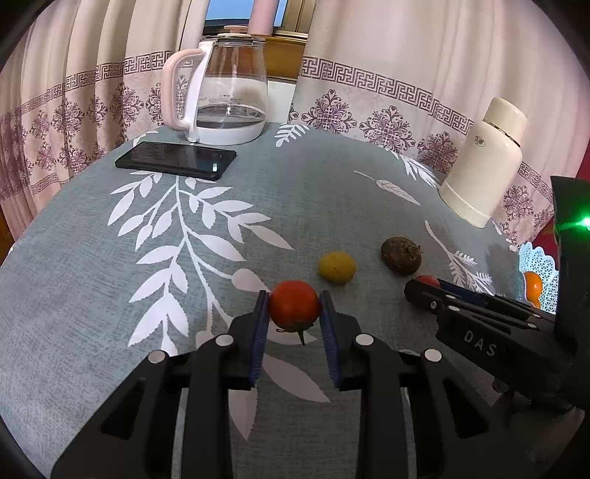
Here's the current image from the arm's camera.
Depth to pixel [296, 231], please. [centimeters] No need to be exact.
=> ~21 cm
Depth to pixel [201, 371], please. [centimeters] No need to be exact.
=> ~6 cm
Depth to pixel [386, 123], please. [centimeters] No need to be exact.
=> ~47 cm
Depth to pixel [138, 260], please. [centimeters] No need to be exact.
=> ~15 cm
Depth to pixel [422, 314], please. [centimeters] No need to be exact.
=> ~16 cm
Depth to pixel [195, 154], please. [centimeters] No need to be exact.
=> ~27 cm
